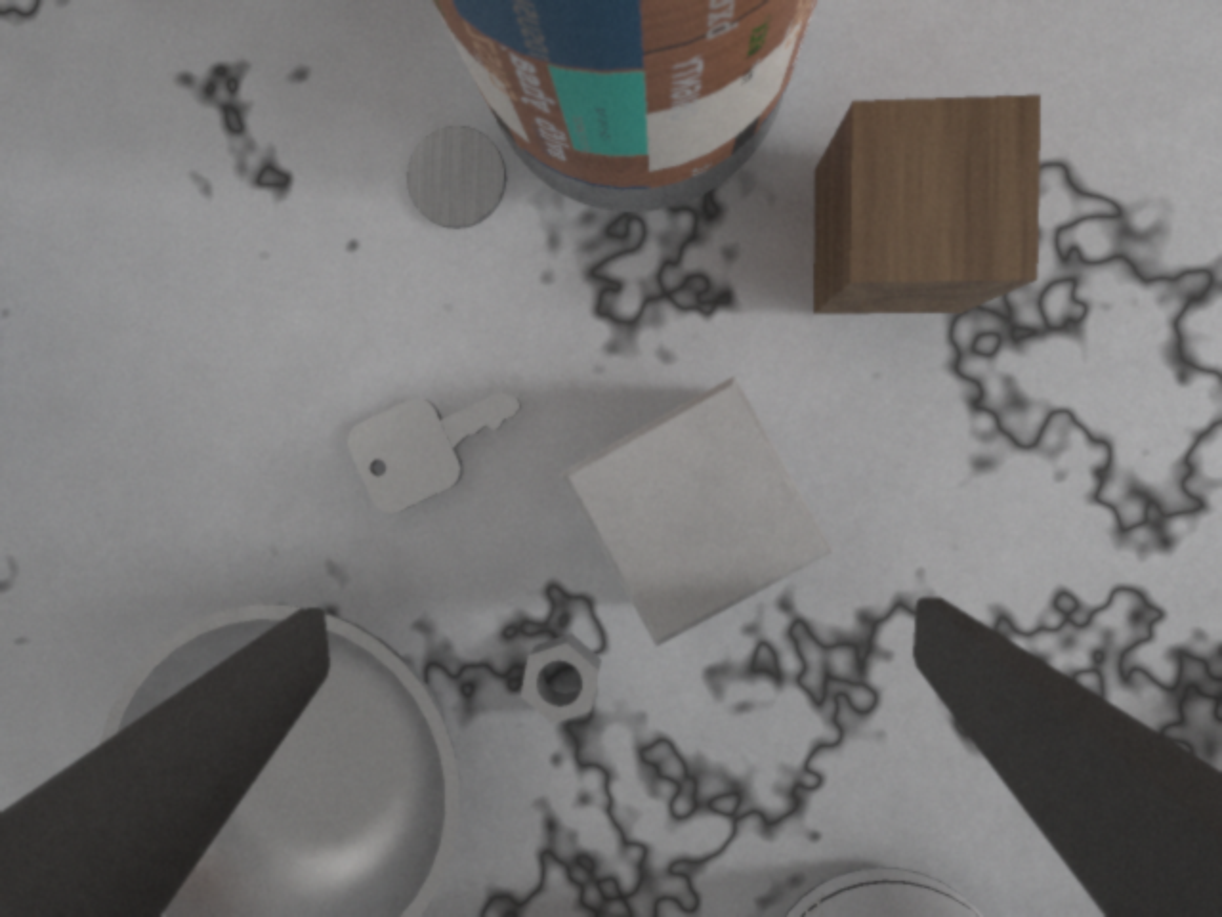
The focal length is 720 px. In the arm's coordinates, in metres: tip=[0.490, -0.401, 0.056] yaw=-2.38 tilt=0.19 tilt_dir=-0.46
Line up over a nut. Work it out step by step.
Nut: at (552, 698)
Going straight down, the gripper lands at: (633, 574)
Error right in the picture ≈ -0.018 m
Error up in the picture ≈ -0.028 m
Picture right, in the arm's axes = (cos(yaw), sin(yaw)) = (cos(-2.38), sin(-2.38)) = (-0.724, -0.690)
Picture up, in the arm's axes = (-sin(yaw), cos(yaw)) = (0.690, -0.724)
Move = error right × picture right + error up × picture up = -0.018 × (-0.724, -0.690) + (-0.028) × (0.690, -0.724) = (-0.006, 0.033) m
Goal = tip + move = (0.490, -0.401) + (-0.006, 0.033) = (0.484, -0.368) m
Length of the move = √((-0.006)² + 0.033²) = 0.034 m
Lined up before moving (within 0.02 m)? 0.034 ≥ 0.02, so no
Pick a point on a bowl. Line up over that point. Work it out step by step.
Bowl: at (325, 786)
Going straight down, the gripper lands at: (633, 574)
Error right in the picture ≈ -0.073 m
Error up in the picture ≈ -0.049 m
Picture right, in the arm's axes = (cos(yaw), sin(yaw)) = (cos(-2.38), sin(-2.38)) = (-0.724, -0.690)
Picture up, in the arm's axes = (-sin(yaw), cos(yaw)) = (0.690, -0.724)
Move = error right × picture right + error up × picture up = -0.073 × (-0.724, -0.690) + (-0.049) × (0.690, -0.724) = (0.019, 0.086) m
Goal = tip + move = (0.490, -0.401) + (0.019, 0.086) = (0.509, -0.315) m
Length of the move = √(0.019² + 0.086²) = 0.088 m
Lined up before moving (within 0.02 m)? 0.088 ≥ 0.02, so no
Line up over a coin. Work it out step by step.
Coin: at (457, 176)
Going straight down, the gripper lands at: (633, 574)
Error right in the picture ≈ -0.039 m
Error up in the picture ≈ 0.092 m
Picture right, in the arm's axes = (cos(yaw), sin(yaw)) = (cos(-2.38), sin(-2.38)) = (-0.724, -0.690)
Picture up, in the arm's axes = (-sin(yaw), cos(yaw)) = (0.690, -0.724)
Move = error right × picture right + error up × picture up = -0.039 × (-0.724, -0.690) + 0.092 × (0.690, -0.724) = (0.092, -0.040) m
Goal = tip + move = (0.490, -0.401) + (0.092, -0.040) = (0.582, -0.441) m
Length of the move = √(0.092² + (-0.040)²) = 0.100 m
Lined up before moving (within 0.02 m)? 0.100 ≥ 0.02, so no
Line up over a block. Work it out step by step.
Block: at (927, 205)
Going straight down, the gripper lands at: (633, 574)
Error right in the picture ≈ 0.056 m
Error up in the picture ≈ 0.071 m
Picture right, in the arm's axes = (cos(yaw), sin(yaw)) = (cos(-2.38), sin(-2.38)) = (-0.724, -0.690)
Picture up, in the arm's axes = (-sin(yaw), cos(yaw)) = (0.690, -0.724)
Move = error right × picture right + error up × picture up = 0.056 × (-0.724, -0.690) + 0.071 × (0.690, -0.724) = (0.008, -0.090) m
Goal = tip + move = (0.490, -0.401) + (0.008, -0.090) = (0.498, -0.491) m
Length of the move = √(0.008² + (-0.090)²) = 0.090 m
Lined up before moving (within 0.02 m)? 0.090 ≥ 0.02, so no
